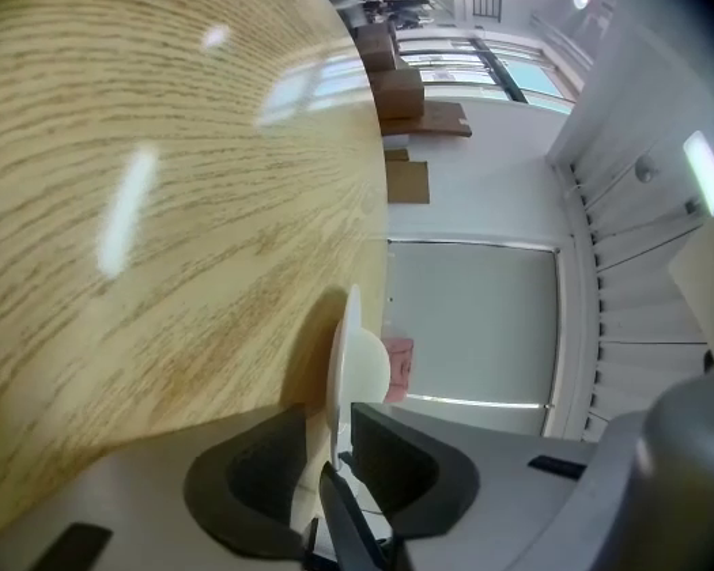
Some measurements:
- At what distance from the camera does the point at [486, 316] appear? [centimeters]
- Close to 196.1 cm.
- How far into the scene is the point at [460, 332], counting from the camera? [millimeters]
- About 1989 mm.
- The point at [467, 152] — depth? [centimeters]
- Close to 216.4 cm.
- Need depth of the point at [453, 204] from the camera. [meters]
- About 2.114 m from the camera.
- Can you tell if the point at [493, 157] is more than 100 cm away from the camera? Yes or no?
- yes
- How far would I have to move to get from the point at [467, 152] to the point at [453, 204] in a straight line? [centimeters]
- I get 77.5 cm.
